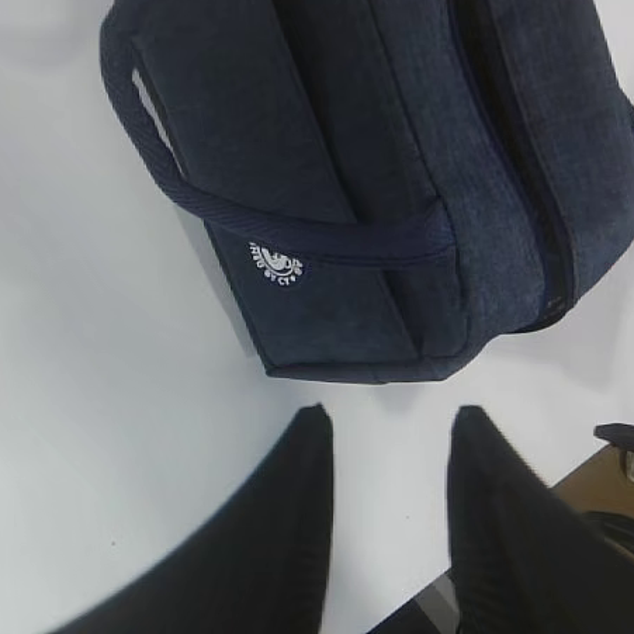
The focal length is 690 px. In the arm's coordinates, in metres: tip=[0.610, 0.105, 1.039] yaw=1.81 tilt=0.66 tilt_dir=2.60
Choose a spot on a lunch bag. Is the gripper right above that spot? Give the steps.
Lunch bag: pixel (394, 156)
Where the gripper would land: (135, 380)
Gap right in the picture ≈ 0.052 m
Gap up in the picture ≈ 0.084 m
Picture right, in the arm's axes = (cos(yaw), sin(yaw)) = (cos(1.81), sin(1.81)) = (-0.237, 0.972)
Picture up, in the arm's axes = (-sin(yaw), cos(yaw)) = (-0.972, -0.237)
Move = gap right × picture right + gap up × picture up = 0.052 × (-0.237, 0.972) + 0.084 × (-0.972, -0.237) = (-0.094, 0.031) m
Target = tip + move = (0.610, 0.105) + (-0.094, 0.031) = (0.516, 0.136) m
Distance to move = √((-0.094)² + 0.031²) = 0.099 m
Lined up (within 0.02 m)? 0.099 ≥ 0.02, so no
